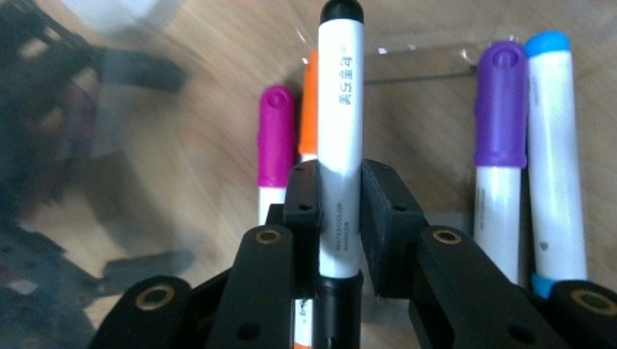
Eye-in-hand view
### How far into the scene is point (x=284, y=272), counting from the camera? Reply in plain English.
Measured from the camera, point (x=284, y=272) is 6.1 centimetres away.

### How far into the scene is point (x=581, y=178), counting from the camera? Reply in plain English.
Measured from the camera, point (x=581, y=178) is 12.4 centimetres away.

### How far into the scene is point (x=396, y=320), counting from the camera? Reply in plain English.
Measured from the camera, point (x=396, y=320) is 14.1 centimetres away.

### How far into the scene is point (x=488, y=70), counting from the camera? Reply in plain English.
Measured from the camera, point (x=488, y=70) is 11.7 centimetres away.

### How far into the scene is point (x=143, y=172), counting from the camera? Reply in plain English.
Measured from the camera, point (x=143, y=172) is 19.0 centimetres away.

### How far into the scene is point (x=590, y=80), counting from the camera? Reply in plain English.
Measured from the camera, point (x=590, y=80) is 12.5 centimetres away.

